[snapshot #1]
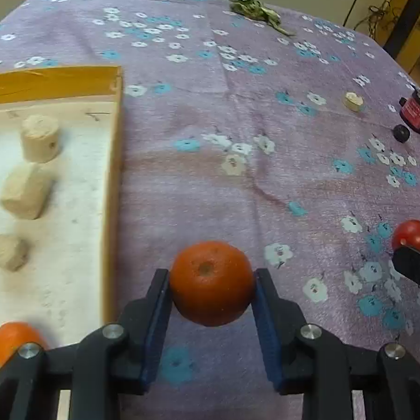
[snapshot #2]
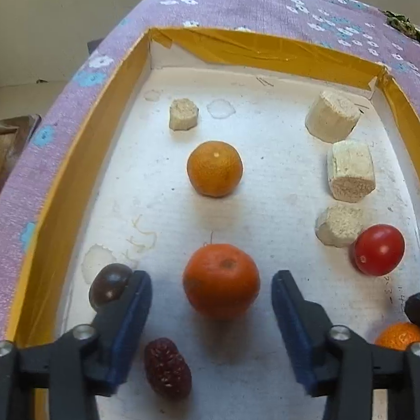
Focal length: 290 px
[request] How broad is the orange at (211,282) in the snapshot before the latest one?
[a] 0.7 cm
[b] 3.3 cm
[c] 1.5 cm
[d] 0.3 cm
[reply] b
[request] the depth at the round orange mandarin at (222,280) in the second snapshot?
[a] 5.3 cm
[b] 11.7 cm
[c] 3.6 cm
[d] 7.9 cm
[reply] b
